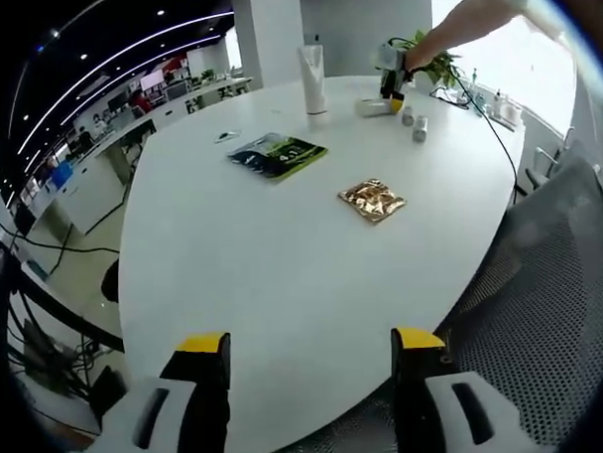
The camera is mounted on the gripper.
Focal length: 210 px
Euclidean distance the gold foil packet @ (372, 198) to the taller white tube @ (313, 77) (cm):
28.1
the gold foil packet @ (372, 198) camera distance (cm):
24.1
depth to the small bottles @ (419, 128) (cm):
34.1
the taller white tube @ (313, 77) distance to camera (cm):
33.6
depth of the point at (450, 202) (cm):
22.7
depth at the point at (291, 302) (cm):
16.6
